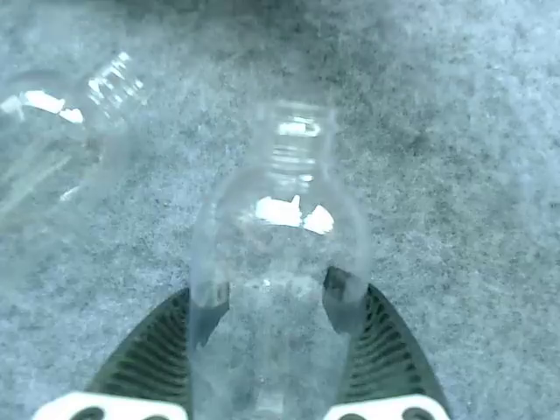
The point at <278, 354> appears at a camera distance of 13 cm.
The depth of the point at <148, 25> is 15 cm.
Looking at the point at <69, 293> and the point at <365, 15>, the camera sits closer to the point at <69, 293>.
The distance of the point at <69, 293> from the point at <365, 15> is about 15 cm.
The camera sees the point at <430, 357> at a depth of 14 cm.
The point at <307, 63> lies at roughly 15 cm from the camera.
